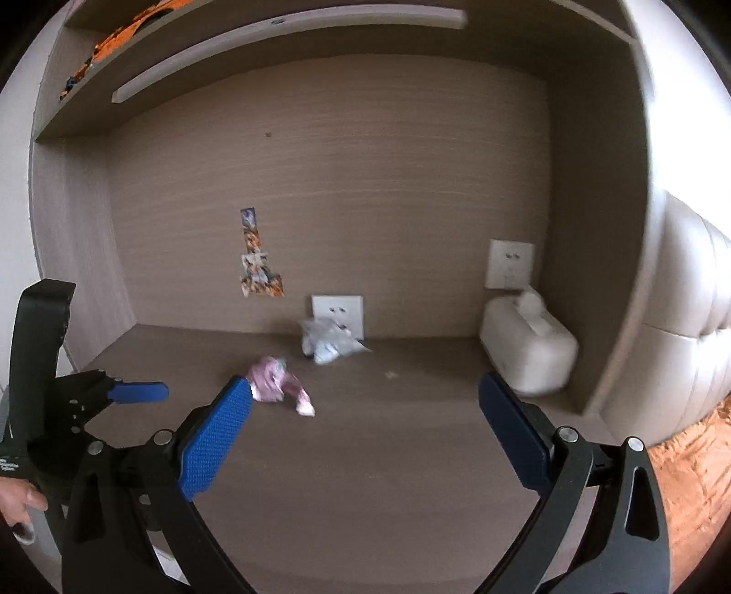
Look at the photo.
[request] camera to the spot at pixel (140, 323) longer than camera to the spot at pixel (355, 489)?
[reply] Yep.
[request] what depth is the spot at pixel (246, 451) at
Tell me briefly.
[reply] 27.1 centimetres or so.
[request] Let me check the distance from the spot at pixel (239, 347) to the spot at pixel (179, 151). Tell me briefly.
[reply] My estimate is 38.3 centimetres.
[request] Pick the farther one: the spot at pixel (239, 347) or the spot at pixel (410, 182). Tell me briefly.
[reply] My answer is the spot at pixel (239, 347).
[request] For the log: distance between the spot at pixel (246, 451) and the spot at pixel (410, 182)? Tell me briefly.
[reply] Roughly 42.4 centimetres in a straight line.
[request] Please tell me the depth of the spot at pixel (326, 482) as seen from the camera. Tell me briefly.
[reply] Roughly 24.3 centimetres from the viewpoint.
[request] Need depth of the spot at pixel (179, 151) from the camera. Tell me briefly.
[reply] I'd estimate 37.1 centimetres.
